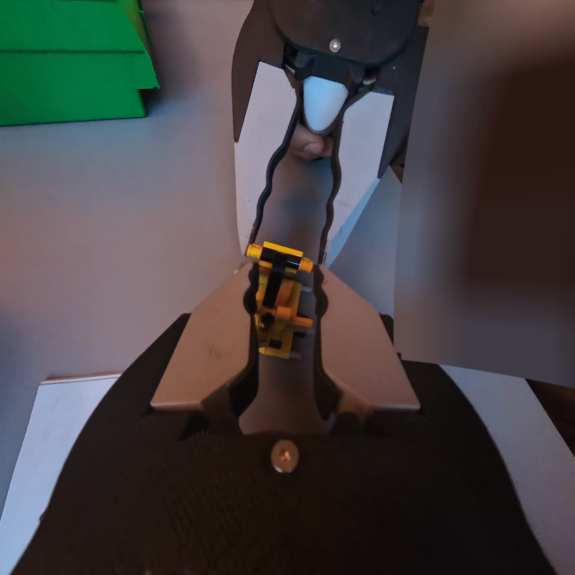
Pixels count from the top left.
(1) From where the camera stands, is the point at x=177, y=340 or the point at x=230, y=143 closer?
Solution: The point at x=177, y=340
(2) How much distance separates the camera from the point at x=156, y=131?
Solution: 218 mm
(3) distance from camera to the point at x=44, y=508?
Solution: 118 mm
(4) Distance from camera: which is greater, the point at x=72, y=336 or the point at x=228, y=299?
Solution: The point at x=72, y=336
